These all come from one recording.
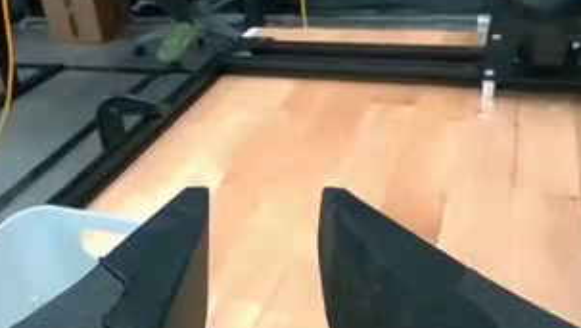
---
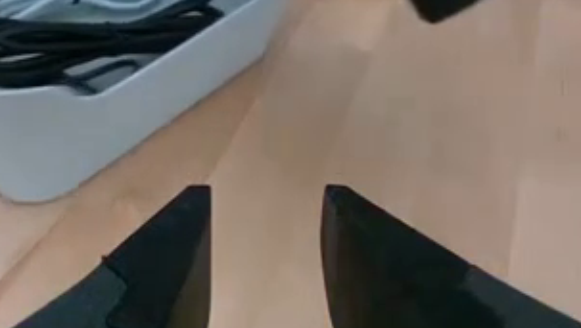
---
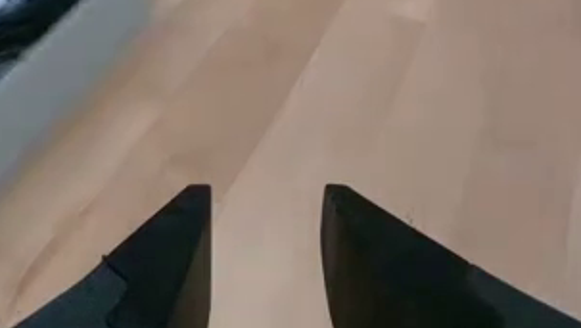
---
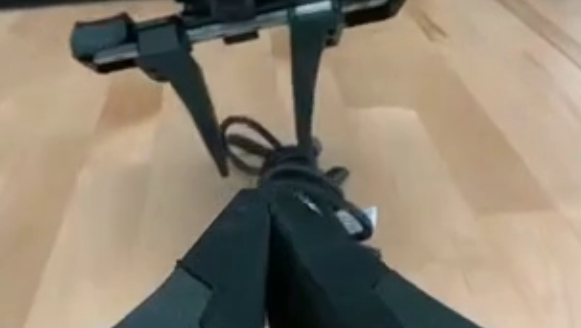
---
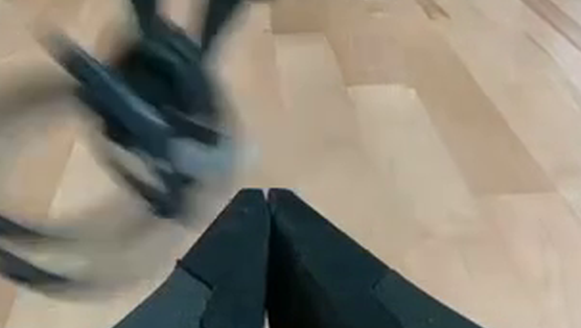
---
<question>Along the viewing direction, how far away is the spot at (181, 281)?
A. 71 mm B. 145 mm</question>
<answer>A</answer>
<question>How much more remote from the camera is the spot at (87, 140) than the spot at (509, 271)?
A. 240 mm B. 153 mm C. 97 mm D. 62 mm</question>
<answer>C</answer>
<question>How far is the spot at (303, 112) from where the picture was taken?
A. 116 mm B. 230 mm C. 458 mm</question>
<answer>C</answer>
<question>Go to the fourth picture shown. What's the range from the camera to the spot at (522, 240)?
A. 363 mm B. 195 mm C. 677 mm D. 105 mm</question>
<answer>A</answer>
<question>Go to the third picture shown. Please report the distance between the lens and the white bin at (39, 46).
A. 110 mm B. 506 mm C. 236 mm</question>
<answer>C</answer>
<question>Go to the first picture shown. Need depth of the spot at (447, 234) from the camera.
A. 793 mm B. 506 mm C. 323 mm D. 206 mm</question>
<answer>B</answer>
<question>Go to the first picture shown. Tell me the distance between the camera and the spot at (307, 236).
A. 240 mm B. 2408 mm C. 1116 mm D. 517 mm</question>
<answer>D</answer>
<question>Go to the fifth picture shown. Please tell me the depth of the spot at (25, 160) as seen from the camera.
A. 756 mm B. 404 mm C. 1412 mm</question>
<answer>B</answer>
